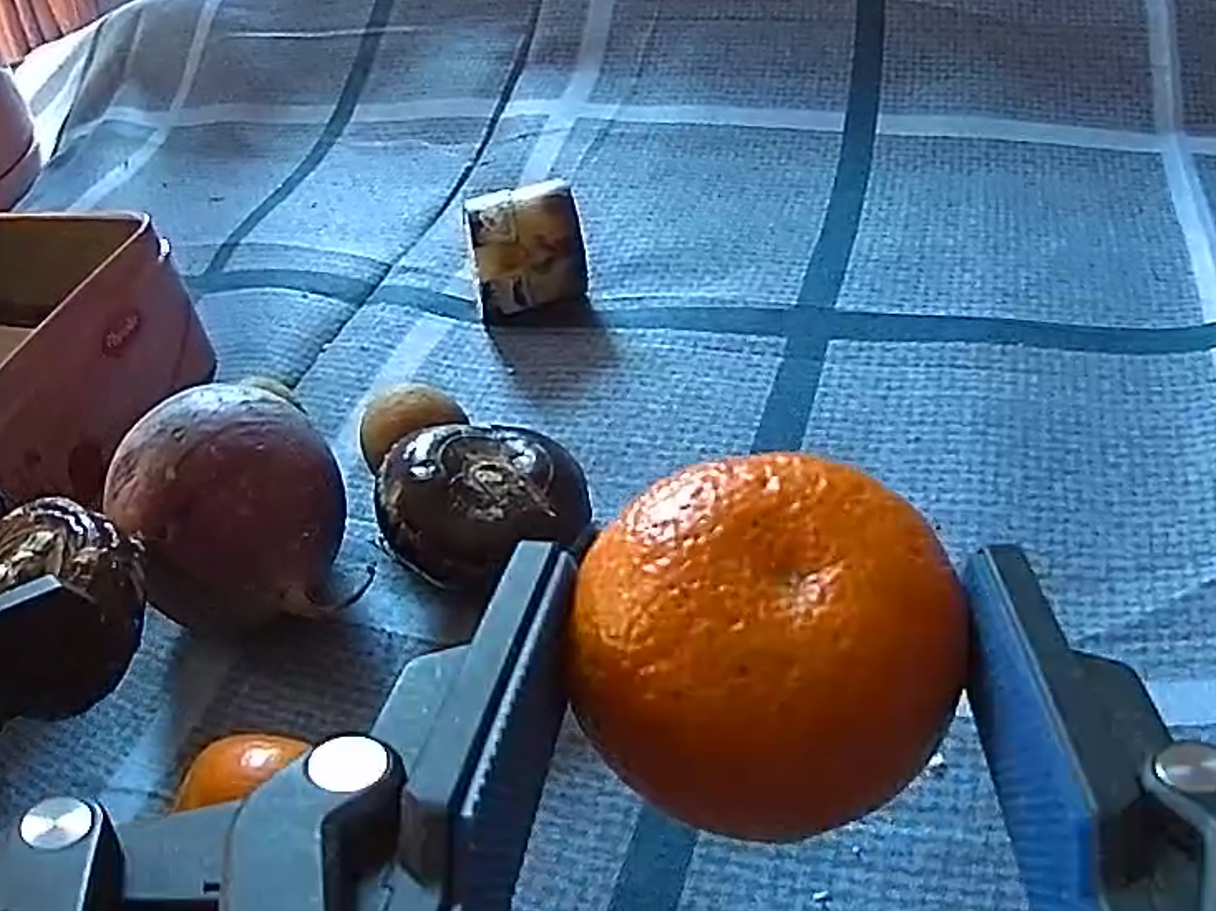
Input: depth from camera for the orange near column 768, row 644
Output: 98 mm
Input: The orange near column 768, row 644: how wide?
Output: 43 mm
